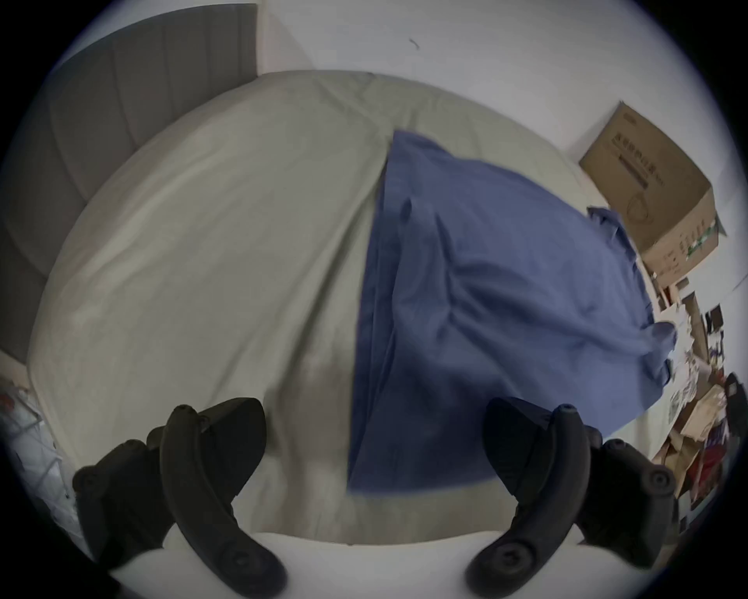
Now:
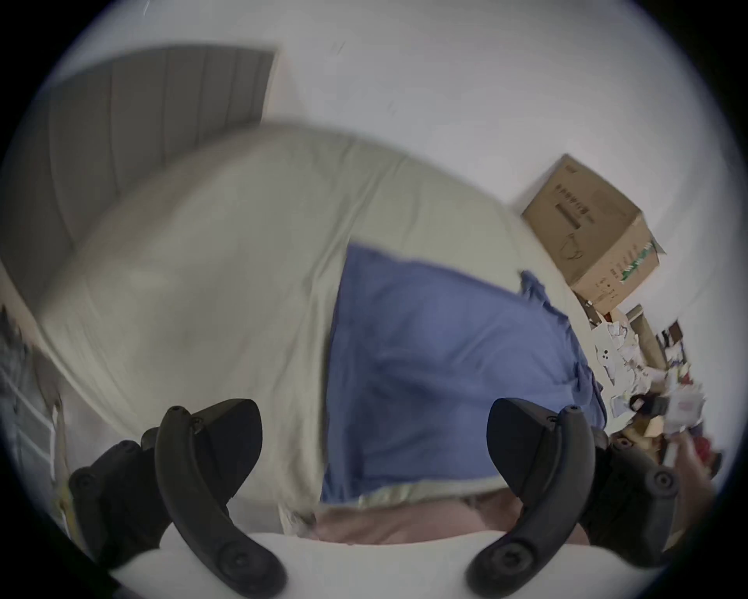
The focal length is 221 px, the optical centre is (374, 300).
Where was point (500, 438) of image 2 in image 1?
on the gripper
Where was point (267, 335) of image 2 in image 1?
hidden
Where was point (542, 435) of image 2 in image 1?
on the gripper
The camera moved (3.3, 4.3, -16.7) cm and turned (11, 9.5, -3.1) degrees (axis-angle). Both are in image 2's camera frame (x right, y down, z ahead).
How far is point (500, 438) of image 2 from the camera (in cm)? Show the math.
In image 1: it moves with the camera, so can't triangulate
Estimated depth: about 7.0 cm
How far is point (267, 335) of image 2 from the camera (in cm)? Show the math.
In image 1: hidden, so can't triangulate
Estimated depth: about 23.2 cm
